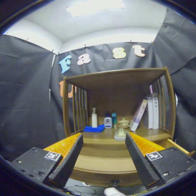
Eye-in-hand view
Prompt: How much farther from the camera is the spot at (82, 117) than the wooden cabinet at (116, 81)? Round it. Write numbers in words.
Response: Ten centimetres

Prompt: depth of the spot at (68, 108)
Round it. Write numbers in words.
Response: Forty-five centimetres

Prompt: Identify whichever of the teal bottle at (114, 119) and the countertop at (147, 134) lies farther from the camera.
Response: The teal bottle

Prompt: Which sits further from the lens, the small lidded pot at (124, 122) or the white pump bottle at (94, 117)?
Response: The white pump bottle

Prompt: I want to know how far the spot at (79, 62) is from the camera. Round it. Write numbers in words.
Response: One hundred twenty-nine centimetres

